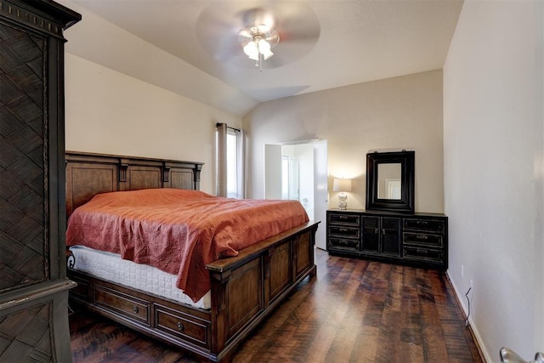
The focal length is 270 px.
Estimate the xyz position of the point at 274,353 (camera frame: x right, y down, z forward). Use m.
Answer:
(0.02, 1.24, 1.93)

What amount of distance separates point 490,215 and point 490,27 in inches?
49.1

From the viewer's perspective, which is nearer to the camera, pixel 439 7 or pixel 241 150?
pixel 439 7

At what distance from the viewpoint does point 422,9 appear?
2.65 meters

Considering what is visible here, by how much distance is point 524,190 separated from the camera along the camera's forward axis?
4.16ft

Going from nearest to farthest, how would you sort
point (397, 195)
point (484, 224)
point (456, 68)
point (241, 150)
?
point (484, 224) < point (456, 68) < point (397, 195) < point (241, 150)

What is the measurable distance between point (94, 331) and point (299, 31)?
350 centimetres

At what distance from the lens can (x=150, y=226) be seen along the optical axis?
1.95 meters

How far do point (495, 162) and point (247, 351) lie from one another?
6.89 feet

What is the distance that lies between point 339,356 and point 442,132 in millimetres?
3559

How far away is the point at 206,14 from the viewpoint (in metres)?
2.65

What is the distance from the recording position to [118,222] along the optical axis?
217 centimetres

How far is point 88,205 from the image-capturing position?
270cm

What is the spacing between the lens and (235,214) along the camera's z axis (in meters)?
2.13

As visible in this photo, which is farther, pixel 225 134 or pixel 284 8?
pixel 225 134

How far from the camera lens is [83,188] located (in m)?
2.97

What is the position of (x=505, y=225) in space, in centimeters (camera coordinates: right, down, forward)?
(132, 25, 152)

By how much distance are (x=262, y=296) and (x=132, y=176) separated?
2.38 metres

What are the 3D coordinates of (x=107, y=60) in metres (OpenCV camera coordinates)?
(-1.98, -1.45, 3.21)

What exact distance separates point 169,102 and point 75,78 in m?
1.32

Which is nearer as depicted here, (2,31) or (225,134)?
(2,31)

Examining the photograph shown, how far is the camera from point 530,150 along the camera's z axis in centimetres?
117

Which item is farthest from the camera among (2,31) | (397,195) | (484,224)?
(397,195)
